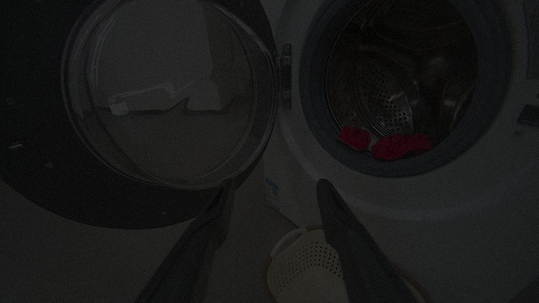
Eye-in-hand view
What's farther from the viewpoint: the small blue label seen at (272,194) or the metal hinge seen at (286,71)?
The small blue label.
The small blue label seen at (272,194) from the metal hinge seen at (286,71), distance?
roughly 39.8 cm
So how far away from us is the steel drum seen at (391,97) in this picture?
That's 66.7 cm.
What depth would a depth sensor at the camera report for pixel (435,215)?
That's 33.4 cm.
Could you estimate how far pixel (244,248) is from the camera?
64.1 cm.
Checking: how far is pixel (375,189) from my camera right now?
Pixel (375,189) sits about 41.9 cm away.
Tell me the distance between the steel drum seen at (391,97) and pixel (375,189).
Best guess: 41.4 cm.
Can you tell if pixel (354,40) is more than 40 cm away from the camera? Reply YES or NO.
YES
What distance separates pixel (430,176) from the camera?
That's 33.2 cm.
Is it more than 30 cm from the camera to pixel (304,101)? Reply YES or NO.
YES
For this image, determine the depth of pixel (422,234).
I'd say 35.7 cm.
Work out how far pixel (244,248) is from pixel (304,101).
It comes to 46.4 cm.
